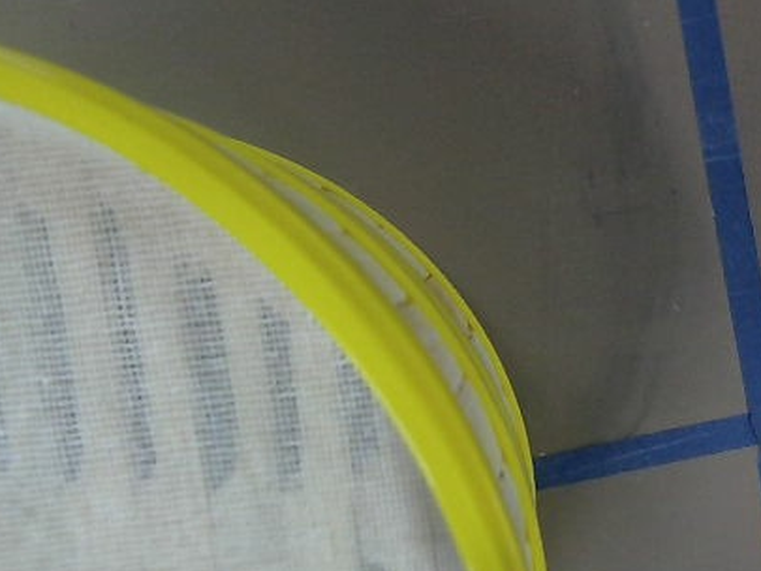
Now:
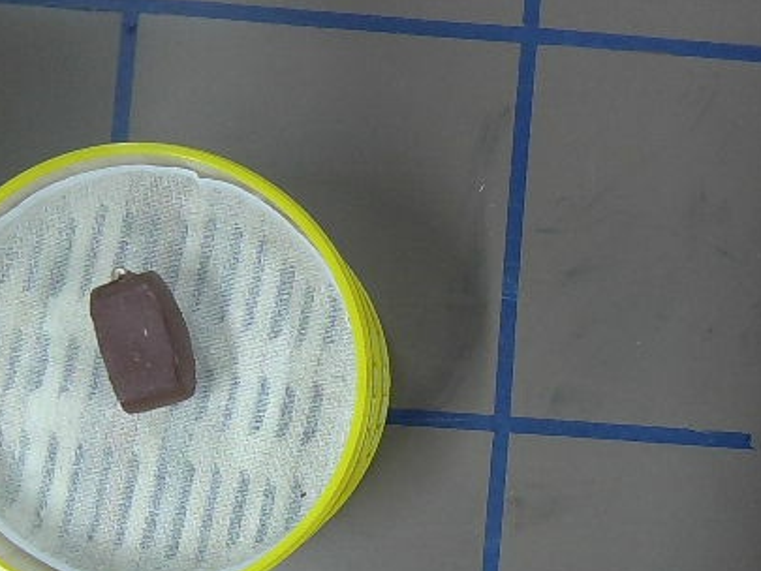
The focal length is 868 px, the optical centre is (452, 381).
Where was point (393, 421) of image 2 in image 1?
[550, 481]
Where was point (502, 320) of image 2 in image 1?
[719, 210]
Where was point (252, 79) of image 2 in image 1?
out of view
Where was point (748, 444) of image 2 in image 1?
out of view
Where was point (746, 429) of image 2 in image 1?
out of view
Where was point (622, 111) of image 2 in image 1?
out of view
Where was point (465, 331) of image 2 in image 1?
[644, 258]
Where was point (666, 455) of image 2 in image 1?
out of view
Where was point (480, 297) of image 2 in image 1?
[658, 175]
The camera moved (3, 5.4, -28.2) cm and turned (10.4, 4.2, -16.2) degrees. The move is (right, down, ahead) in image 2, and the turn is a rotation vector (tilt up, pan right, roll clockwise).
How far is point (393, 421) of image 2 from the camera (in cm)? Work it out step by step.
Match in image 1: (550, 481)
Lens distortion: small
Corrected for the turn = (550, 481) rotated by (-10.4, -4.2, 16.2) degrees = (434, 659)
Shift in y = 659 - 421 = 238 px
Pixels from centre = 659 - 381 = 278 px
Depth = (focal length * move down - pixels from centre * move ahead) / shift = (868 * 5.4 - 278 * (-28.2)) / 238 = (4687.2 - (-7839.6)) / 238 = 12526.8 / 238 = 52.6 cm
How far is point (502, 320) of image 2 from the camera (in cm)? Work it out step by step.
Match in image 1: (719, 210)
Lens distortion: small
Corrected for the turn = (719, 210) rotated by (-10.4, -4.2, 16.2) degrees = (663, 439)
Shift in x = 663 - 502 = 161 px
Pixels from centre = 663 - 452 = 211 px
Depth = (focal length * move right - pixels from centre * move ahead) / shift = (868 * 3 - 211 * (-28.2)) / 161 = (2604 - (-5950.2)) / 161 = 8554.2 / 161 = 53.1 cm
